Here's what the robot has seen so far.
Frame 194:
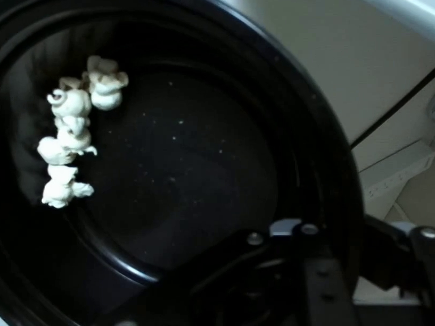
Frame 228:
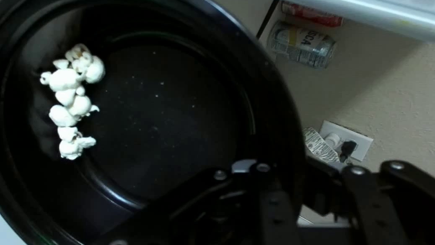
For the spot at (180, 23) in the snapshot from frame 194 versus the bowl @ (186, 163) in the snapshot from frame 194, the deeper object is the bowl @ (186, 163) in the snapshot from frame 194.
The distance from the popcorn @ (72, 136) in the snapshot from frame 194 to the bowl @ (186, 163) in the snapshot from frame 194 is 2 inches.
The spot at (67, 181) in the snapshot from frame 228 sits 8 inches from the camera.
